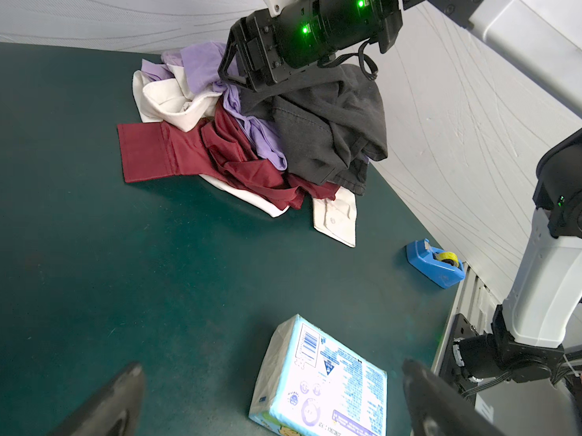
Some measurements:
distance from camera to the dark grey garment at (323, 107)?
The distance between the lens and the dark grey garment is 39.6cm.
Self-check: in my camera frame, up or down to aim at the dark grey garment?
To be aimed dead at the dark grey garment, I should move in my camera view up.
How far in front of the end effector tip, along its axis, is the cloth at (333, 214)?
The fingertips would draw level with the cloth at (333, 214) after a forward move of 41.1cm.
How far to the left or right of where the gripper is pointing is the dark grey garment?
I need to move sideways to line up with the dark grey garment, and the move is 7.9cm to the right.
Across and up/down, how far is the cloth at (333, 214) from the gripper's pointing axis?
The sideways and vertical offset from the gripper's axis to the cloth at (333, 214) is 12.2cm to the right and 11.6cm down.
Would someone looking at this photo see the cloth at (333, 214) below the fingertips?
No.
